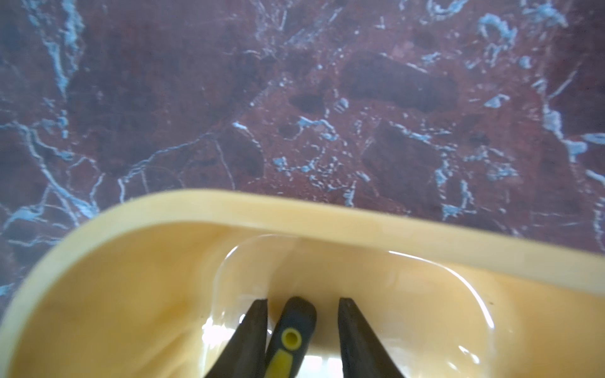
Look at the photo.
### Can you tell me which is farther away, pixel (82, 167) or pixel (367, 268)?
pixel (82, 167)

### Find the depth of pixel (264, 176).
4.2 in

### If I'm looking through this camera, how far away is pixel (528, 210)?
3.7 in

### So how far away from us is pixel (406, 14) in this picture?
3.9 in

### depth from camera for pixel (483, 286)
3.6 in

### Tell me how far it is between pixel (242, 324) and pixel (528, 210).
5.0 in

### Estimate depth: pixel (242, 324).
3.0 in

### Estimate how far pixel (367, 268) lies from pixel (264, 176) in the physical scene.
2.5 in

